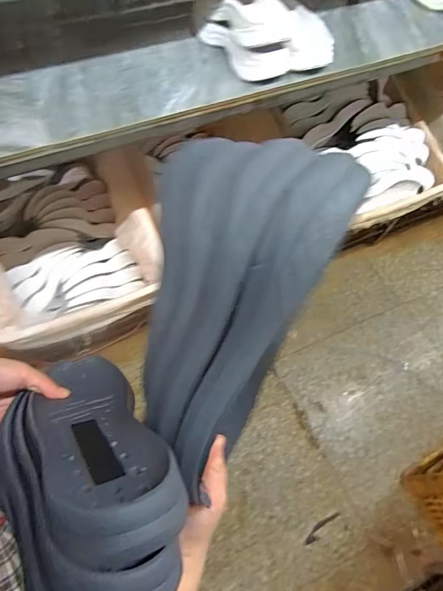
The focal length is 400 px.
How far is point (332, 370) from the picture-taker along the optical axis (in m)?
1.54

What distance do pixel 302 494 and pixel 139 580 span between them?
1229 millimetres

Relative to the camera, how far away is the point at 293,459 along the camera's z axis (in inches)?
53.70

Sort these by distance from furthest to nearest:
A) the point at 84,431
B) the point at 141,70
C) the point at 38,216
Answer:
the point at 38,216
the point at 141,70
the point at 84,431

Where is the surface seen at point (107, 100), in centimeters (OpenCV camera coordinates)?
(-19.9, -33.5, 65.5)

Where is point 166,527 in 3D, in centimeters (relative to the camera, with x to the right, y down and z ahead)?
(-3.3, 13.2, 22.7)

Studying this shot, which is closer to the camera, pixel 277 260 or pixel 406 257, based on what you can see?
pixel 277 260

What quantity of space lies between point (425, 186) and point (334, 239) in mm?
1243

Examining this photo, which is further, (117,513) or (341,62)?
(341,62)

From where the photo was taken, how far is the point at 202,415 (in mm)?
269

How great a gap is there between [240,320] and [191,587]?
0.26 metres

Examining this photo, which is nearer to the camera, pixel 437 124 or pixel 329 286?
pixel 437 124

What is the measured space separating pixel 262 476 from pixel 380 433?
0.44 meters

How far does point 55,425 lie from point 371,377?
1.37m

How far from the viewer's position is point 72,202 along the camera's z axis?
1.20 m

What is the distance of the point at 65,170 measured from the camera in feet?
4.05

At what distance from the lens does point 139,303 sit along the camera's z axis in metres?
1.04

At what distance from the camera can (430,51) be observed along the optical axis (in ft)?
2.89

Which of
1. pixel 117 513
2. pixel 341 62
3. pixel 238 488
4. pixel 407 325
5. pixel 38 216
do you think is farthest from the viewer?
pixel 407 325

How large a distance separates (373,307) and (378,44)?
1.04m

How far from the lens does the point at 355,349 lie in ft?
5.22

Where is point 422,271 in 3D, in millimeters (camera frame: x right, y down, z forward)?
(820, -104, 1803)

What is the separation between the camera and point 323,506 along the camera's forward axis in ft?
4.32
